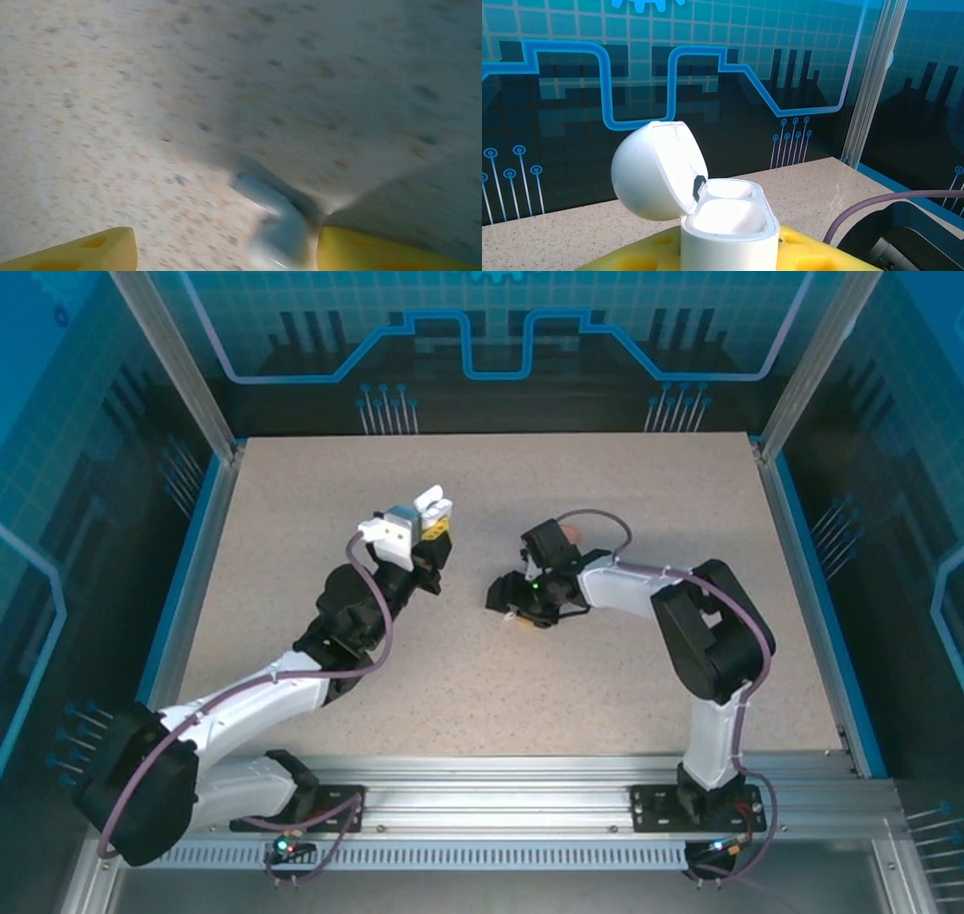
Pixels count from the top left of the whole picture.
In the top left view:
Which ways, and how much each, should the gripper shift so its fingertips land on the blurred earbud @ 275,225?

Right: 15 mm, up: 2 mm, forward: 5 mm

